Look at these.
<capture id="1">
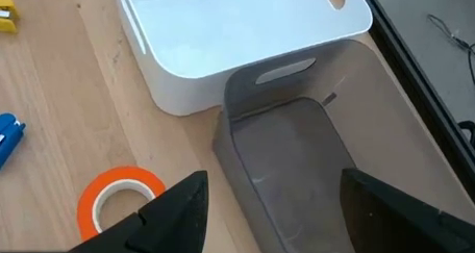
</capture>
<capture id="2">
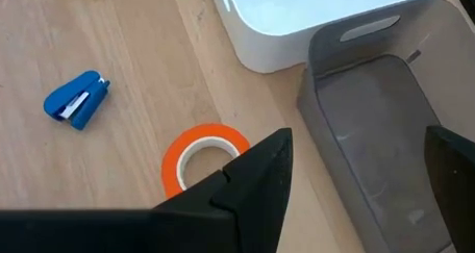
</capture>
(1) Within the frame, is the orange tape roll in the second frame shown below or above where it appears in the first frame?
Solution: above
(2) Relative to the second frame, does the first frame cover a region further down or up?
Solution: up
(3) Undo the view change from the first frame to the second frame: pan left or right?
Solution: right
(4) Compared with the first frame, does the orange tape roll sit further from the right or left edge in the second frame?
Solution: left
